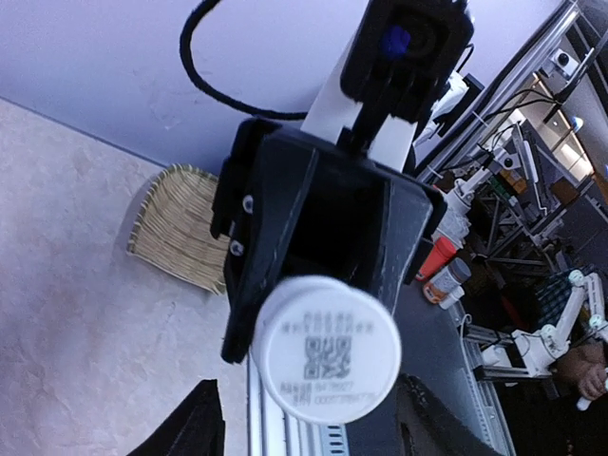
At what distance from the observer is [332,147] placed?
0.453 ft

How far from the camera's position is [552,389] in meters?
0.79

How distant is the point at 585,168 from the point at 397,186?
16.829 feet

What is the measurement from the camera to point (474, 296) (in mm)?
2711

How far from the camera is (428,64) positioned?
96mm

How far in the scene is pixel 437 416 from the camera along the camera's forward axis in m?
0.07

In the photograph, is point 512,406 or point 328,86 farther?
point 512,406

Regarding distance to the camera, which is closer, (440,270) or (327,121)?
(327,121)

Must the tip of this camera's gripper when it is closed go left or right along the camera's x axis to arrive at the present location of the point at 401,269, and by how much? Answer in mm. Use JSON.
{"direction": "right", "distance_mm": 29}

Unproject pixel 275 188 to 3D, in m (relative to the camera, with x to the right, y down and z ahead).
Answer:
(-0.009, -0.013, 0.108)

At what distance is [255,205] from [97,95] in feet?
1.88

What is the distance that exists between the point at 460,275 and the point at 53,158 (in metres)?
0.77

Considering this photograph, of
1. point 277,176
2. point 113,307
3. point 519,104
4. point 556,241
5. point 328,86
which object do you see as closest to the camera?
point 277,176

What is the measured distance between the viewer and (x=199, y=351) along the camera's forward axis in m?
0.34

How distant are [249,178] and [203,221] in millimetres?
371

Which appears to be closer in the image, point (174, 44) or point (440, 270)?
point (174, 44)

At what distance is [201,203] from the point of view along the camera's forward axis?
0.50 meters

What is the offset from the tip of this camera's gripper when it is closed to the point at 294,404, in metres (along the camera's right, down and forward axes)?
(-0.003, -0.019, -0.040)

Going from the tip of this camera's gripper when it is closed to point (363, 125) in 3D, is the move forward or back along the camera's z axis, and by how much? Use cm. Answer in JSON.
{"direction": "forward", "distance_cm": 3.4}

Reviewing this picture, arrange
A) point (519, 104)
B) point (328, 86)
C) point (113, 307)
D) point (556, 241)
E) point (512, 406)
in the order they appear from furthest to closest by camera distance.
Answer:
point (556, 241) → point (512, 406) → point (519, 104) → point (113, 307) → point (328, 86)

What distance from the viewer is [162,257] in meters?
0.37

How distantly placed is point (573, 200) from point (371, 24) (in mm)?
3797

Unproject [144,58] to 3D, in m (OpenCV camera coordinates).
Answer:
(-0.266, -0.282, 0.465)

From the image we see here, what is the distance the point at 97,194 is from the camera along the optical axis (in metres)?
0.40

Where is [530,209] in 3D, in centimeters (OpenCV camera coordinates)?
(255.1, -21.6, 321.2)

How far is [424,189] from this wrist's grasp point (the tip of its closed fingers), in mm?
101

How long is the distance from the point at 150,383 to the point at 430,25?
0.35m
